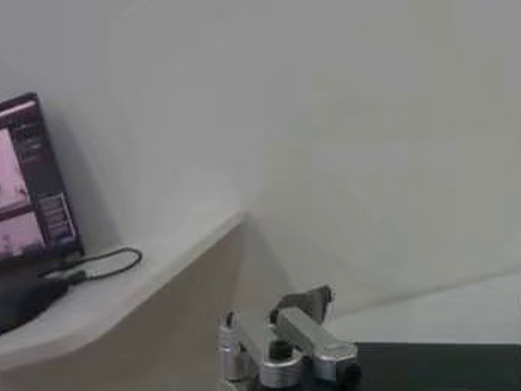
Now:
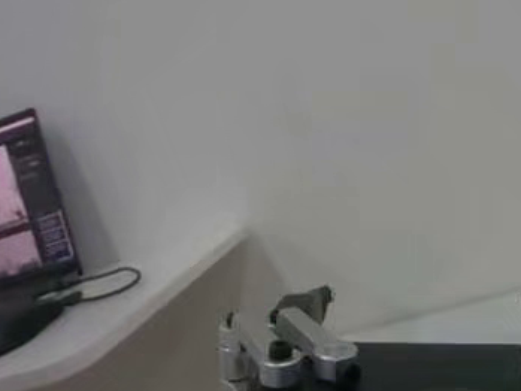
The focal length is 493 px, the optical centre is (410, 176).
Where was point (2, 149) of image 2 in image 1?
[4, 133]
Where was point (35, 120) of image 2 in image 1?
[36, 103]
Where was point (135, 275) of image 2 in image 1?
[136, 255]
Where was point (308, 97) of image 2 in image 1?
[305, 83]
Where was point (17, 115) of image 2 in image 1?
[18, 99]
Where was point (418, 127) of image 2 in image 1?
[413, 113]
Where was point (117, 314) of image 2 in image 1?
[120, 291]
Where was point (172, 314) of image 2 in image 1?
[172, 294]
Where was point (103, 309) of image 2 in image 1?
[107, 288]
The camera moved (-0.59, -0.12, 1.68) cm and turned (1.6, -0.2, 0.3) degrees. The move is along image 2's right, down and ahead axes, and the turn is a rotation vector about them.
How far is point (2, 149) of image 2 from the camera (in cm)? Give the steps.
In image 1: (4, 133)
Lens distortion: too large to triangulate
Depth by eye ≈ 71.6 cm
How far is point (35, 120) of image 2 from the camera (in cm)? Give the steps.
In image 1: (36, 103)
Lens distortion: too large to triangulate
Depth by eye ≈ 71.1 cm
